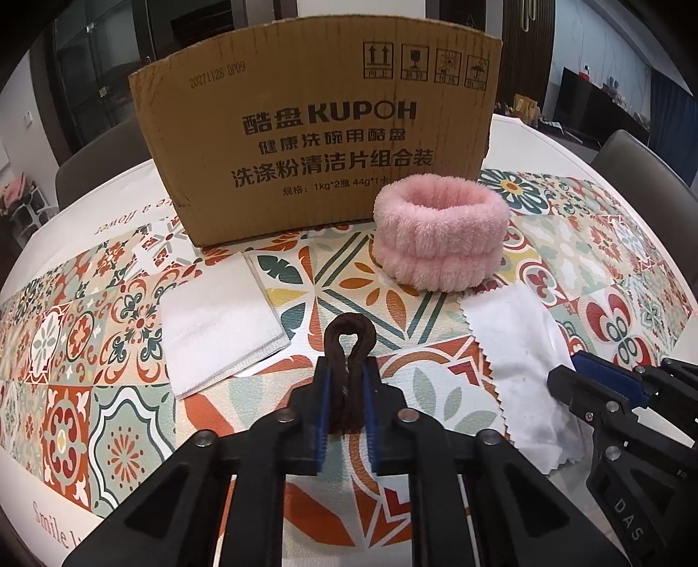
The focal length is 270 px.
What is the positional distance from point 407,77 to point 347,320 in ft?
0.45

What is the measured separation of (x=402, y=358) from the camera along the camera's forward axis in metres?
0.14

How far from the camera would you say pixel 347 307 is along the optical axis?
15.4cm

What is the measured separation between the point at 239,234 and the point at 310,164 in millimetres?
76

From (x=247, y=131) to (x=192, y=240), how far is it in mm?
97

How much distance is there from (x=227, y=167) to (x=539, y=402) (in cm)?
22.5

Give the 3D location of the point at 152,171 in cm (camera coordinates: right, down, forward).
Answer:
(-33.6, -21.9, 34.0)

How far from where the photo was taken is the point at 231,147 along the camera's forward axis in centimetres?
13.0

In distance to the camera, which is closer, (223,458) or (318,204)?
(223,458)

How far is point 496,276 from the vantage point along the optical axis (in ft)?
0.53

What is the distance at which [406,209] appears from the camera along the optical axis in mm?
128

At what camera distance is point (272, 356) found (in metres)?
0.14

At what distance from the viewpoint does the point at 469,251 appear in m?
0.14

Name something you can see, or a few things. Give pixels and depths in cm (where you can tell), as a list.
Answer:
- pink bands (439,235)
- folded napkin (218,323): 14.5 cm
- dark hair tie (350,348)
- box (313,130): 13.2 cm

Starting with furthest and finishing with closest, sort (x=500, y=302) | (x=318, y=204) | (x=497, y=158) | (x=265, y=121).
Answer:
(x=497, y=158) → (x=318, y=204) → (x=500, y=302) → (x=265, y=121)

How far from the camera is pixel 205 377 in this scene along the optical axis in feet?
0.42

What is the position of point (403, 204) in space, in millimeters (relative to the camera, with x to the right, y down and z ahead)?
(30, -47, 131)

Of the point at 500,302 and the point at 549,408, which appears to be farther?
the point at 500,302
